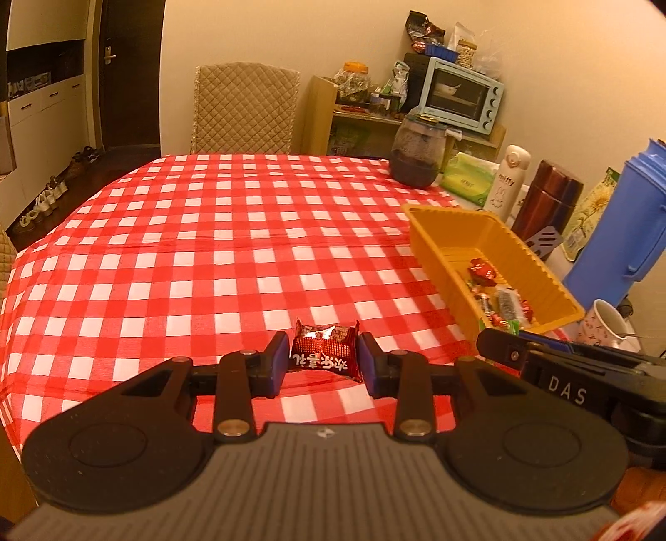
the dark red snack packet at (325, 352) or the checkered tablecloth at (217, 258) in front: the dark red snack packet
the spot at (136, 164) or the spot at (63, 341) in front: the spot at (63, 341)
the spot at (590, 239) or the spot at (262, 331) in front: the spot at (262, 331)
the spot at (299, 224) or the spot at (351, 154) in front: the spot at (299, 224)
